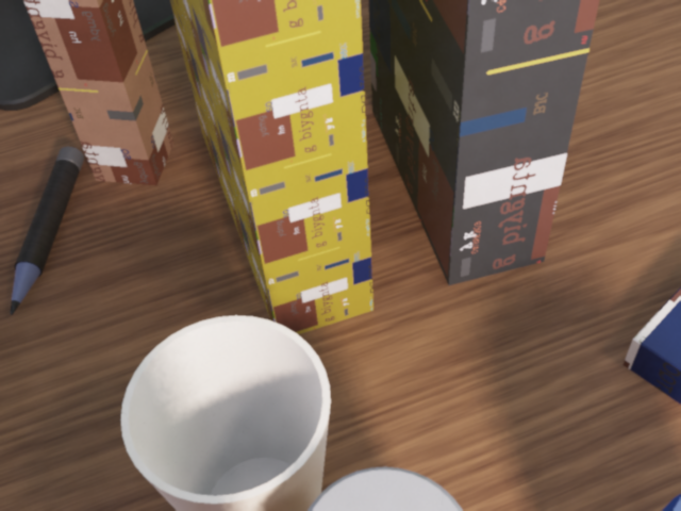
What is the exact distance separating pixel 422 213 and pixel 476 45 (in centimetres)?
17.3

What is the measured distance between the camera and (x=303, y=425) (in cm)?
41.1

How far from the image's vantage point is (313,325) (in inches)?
19.87

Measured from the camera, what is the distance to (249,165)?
1.284 feet

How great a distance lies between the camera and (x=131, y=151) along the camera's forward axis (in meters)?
0.565

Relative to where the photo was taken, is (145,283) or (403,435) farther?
(145,283)

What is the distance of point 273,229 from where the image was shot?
0.430m

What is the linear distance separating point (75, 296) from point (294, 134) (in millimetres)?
220

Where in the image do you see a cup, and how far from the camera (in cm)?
(230,417), 42.7 cm

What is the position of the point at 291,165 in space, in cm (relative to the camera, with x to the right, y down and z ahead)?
(-2.3, -4.2, 40.0)

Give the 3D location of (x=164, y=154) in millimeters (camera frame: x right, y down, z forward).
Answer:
(-122, -69, 597)

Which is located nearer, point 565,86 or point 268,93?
point 268,93

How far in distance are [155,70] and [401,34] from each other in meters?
0.251

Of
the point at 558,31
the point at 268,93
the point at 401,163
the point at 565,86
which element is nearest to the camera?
the point at 268,93

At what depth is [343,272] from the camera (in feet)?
1.561

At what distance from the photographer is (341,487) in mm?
309

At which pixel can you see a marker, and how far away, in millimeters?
(46, 223), 552 millimeters

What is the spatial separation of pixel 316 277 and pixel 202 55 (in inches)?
5.20

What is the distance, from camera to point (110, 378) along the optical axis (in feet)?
1.627
